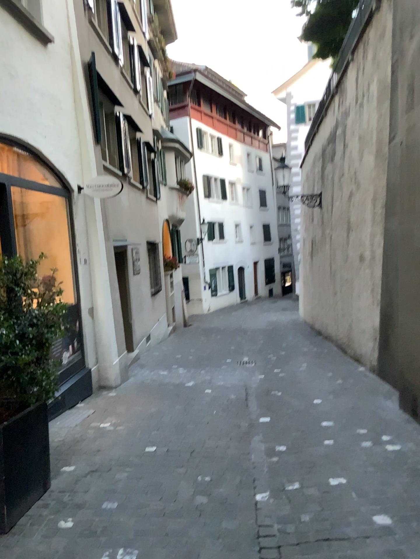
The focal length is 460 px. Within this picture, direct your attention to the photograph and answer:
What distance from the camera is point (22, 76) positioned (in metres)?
4.55

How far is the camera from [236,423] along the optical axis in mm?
4457

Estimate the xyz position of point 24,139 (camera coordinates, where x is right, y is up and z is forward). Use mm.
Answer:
(-1795, 1299, 4504)

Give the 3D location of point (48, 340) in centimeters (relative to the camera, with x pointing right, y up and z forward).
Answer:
(-103, -43, 296)

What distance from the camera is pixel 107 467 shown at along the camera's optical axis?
3.46 metres

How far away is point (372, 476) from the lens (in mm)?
3127

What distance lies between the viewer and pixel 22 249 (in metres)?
4.43

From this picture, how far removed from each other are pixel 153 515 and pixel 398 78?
14.3 feet

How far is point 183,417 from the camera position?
186 inches

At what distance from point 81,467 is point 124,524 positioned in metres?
0.93

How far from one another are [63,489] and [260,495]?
1.31m

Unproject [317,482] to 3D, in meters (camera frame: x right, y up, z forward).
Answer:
(0.72, -1.39, 3.08)

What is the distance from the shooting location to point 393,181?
4.73 metres

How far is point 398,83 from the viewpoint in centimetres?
452

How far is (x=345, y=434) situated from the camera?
398 centimetres

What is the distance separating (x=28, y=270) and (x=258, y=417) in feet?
9.04

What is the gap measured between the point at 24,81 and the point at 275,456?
418 cm

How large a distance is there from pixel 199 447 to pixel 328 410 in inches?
60.9
